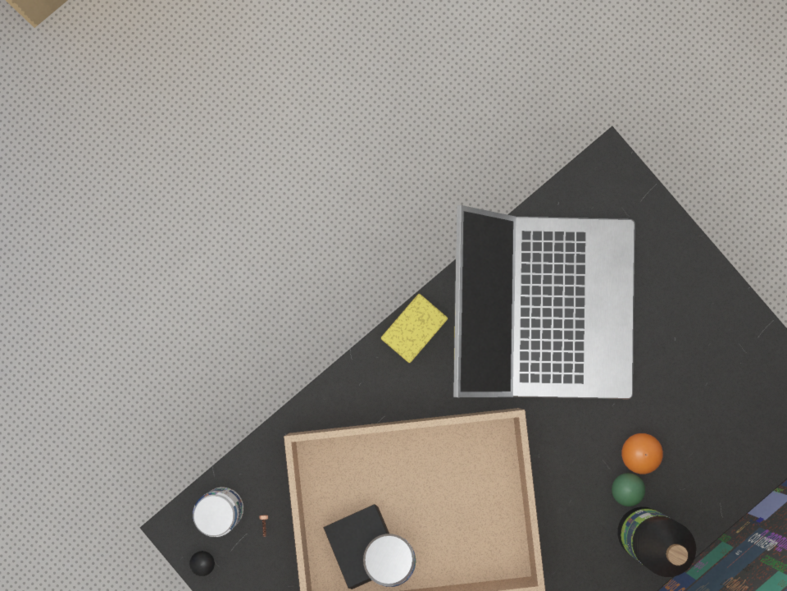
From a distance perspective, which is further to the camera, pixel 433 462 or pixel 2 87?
pixel 2 87

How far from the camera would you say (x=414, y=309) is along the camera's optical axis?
2521 millimetres

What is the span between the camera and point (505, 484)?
99.82 inches

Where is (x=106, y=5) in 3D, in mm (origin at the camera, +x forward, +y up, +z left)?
(3241, 640, 635)

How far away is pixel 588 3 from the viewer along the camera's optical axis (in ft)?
10.64

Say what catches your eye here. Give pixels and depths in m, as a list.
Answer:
- sponge (414, 328): 2.519 m
- ball (202, 563): 2.489 m

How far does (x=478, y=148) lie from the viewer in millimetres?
3226

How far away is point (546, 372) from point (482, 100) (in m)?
0.90

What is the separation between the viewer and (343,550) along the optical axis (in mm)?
2460

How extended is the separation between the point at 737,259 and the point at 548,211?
2.671 ft

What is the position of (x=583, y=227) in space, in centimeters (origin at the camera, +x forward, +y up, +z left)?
(254.9, 11.8, -33.0)

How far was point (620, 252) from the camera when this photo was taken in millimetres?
2547

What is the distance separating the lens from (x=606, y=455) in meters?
2.54

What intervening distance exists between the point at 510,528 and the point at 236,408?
2.865 ft

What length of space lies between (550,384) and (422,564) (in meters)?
0.38

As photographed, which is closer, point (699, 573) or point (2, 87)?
point (699, 573)

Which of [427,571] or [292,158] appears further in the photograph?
[292,158]

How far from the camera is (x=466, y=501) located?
253.4 cm
